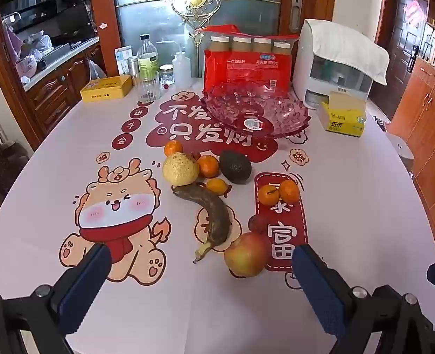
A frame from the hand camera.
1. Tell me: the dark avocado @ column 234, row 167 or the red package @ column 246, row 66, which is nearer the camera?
the dark avocado
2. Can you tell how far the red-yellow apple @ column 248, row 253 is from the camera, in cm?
roughly 27.5 centimetres
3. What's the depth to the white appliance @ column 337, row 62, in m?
roughly 0.510 metres
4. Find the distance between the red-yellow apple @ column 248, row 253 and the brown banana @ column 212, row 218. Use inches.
roughly 3.7 inches
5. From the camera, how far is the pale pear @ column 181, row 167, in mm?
roughly 365 millimetres
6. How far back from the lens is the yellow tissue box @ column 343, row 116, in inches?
roughly 21.1 inches
